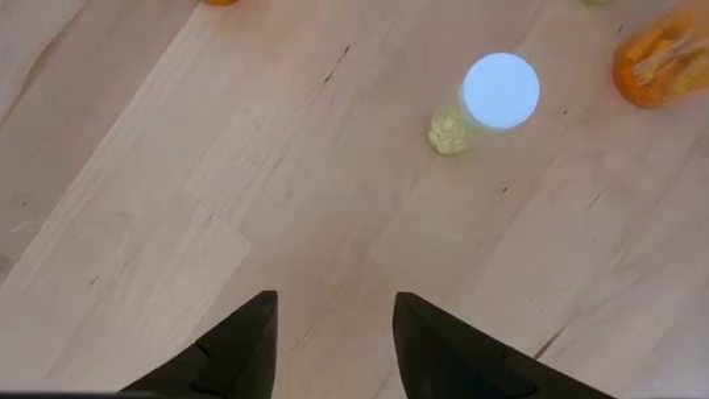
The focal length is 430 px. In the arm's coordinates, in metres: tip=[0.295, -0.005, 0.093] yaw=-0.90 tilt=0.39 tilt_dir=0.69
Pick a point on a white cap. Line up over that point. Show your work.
White cap: at (500, 90)
Spot straight below the gripper: (320, 288)
Gap right in the picture: about 0.061 m
Gap up in the picture: about 0.073 m
Picture right, in the arm's axes = (cos(yaw), sin(yaw)) = (cos(-0.90), sin(-0.90)) = (0.622, -0.783)
Picture up, in the arm's axes = (-sin(yaw), cos(yaw)) = (0.783, 0.622)
Move = gap right * picture right + gap up * picture up = 0.061 * (0.622, -0.783) + 0.073 * (0.783, 0.622) = (0.095, -0.002) m
Goal = tip + move = (0.295, -0.005) + (0.095, -0.002) = (0.390, -0.007) m
Length of the move = sqrt(0.095^2 + (-0.002)^2) = 0.095 m
Lined up already (within 0.02 m)? 0.095 >= 0.02, so no
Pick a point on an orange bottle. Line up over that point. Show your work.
Orange bottle: at (664, 65)
Spot straight below the gripper: (320, 288)
Gap right in the picture: about 0.158 m
Gap up in the picture: about 0.103 m
Picture right, in the arm's axes = (cos(yaw), sin(yaw)) = (cos(-0.90), sin(-0.90)) = (0.622, -0.783)
Picture up, in the arm's axes = (-sin(yaw), cos(yaw)) = (0.783, 0.622)
Move = gap right * picture right + gap up * picture up = 0.158 * (0.622, -0.783) + 0.103 * (0.783, 0.622) = (0.179, -0.060) m
Goal = tip + move = (0.295, -0.005) + (0.179, -0.060) = (0.474, -0.065) m
Length of the move = sqrt(0.179^2 + (-0.060)^2) = 0.189 m
Lined up already (within 0.02 m)? 0.189 >= 0.02, so no
